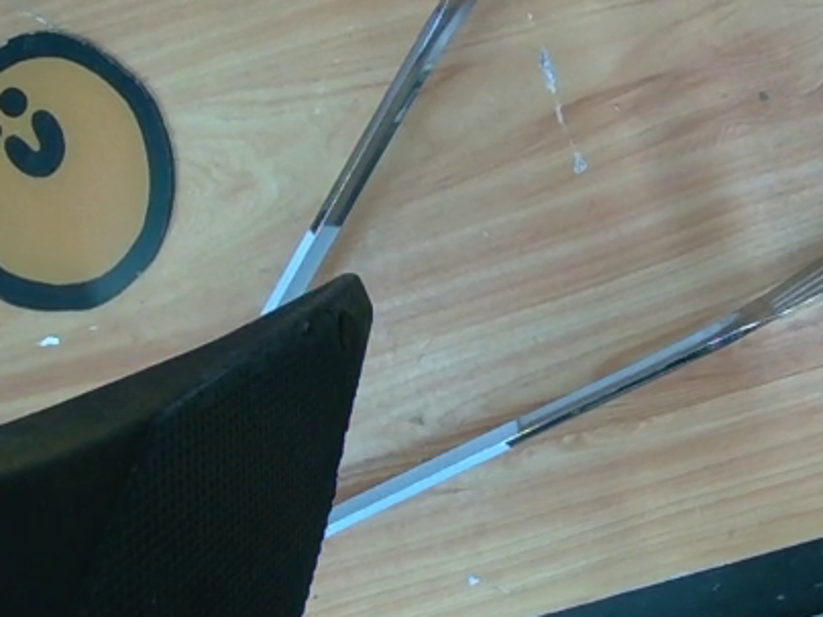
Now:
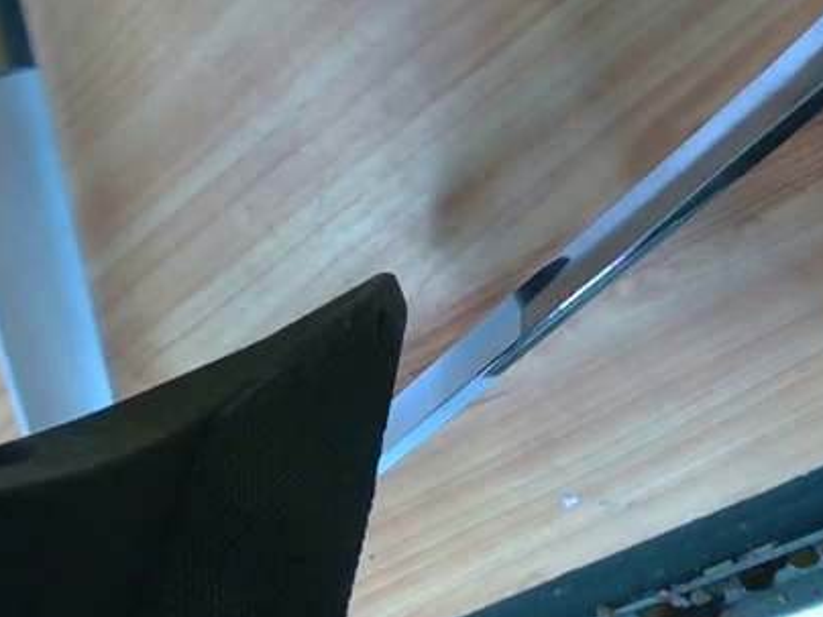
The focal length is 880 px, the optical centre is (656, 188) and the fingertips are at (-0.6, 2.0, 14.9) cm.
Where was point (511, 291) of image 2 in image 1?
[507, 423]
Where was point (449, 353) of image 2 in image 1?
[447, 453]
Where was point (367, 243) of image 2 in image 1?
[442, 372]
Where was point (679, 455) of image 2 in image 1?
[555, 560]
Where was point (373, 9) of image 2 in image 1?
[512, 259]
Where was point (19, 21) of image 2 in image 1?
[349, 205]
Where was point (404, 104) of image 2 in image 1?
[502, 307]
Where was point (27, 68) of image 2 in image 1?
[341, 226]
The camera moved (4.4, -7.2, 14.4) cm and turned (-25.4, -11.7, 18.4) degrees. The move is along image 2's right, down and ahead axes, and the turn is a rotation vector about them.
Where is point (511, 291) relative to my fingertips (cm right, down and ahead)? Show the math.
In image 1: (507, 423)
Lens distortion: small
With the camera's turn undone = (507, 423) rotated by (25.4, 11.7, -18.4) degrees = (706, 36)
Disparity in y = 36 - 291 = -255 px
Pixels from centre = 36 - 188 = -152 px
Depth = (focal length * move down - pixels from centre * move ahead) / disparity = (880 * (-7.2) - (-152) * 14.4) / (-255) = (-6336 - (-2188.8)) / (-255) = -4147.2 / (-255) = 16.3 cm
Right of the camera = (x - centre x) * depth / focal length = (511 - 656) * 16.3 / 880 = -2.7 cm
Down from the camera = (y - centre y) * depth / focal length = (291 - 188) * 16.3 / 880 = 1.9 cm
From the fingertips = (right, down, depth) - fingertips = (-2.7, 1.9, 16.3) - (-0.6, 2.0, 14.9) = (-2.1, -0.1, 1.4) cm
Would closing now pinch that exact spot? maybe
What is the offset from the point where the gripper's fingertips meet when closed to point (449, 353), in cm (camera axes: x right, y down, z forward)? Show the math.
In image 1: (447, 453)
Lens distortion: small
With the camera's turn undone = (447, 453) rotated by (25.4, 11.7, -18.4) degrees = (662, 79)
Disparity in y = 79 - 353 = -274 px
Pixels from centre = 79 - 188 = -109 px
Depth = (focal length * move down - pixels from centre * move ahead) / disparity = (880 * (-7.2) - (-109) * 14.4) / (-274) = (-6336 - (-1569.6)) / (-274) = -4766.4 / (-274) = 17.4 cm
Right of the camera = (x - centre x) * depth / focal length = (449 - 656) * 17.4 / 880 = -4.1 cm
Down from the camera = (y - centre y) * depth / focal length = (353 - 188) * 17.4 / 880 = 3.3 cm
From the fingertips = (right, down, depth) - fingertips = (-4.1, 3.3, 17.4) - (-0.6, 2.0, 14.9) = (-3.5, 1.3, 2.5) cm
Would closing now pinch that exact spot? no
